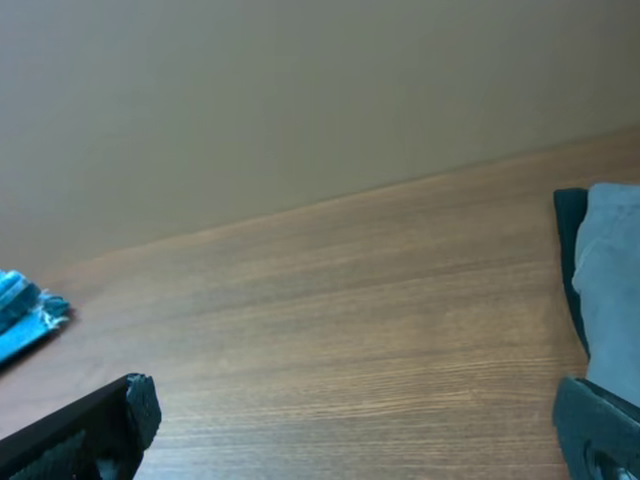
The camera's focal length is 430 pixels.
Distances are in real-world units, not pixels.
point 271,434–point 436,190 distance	369 mm
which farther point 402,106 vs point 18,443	Point 402,106
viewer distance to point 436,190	561 mm
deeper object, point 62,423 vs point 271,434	Point 271,434
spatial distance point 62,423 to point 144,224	716 mm
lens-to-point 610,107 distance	512 mm
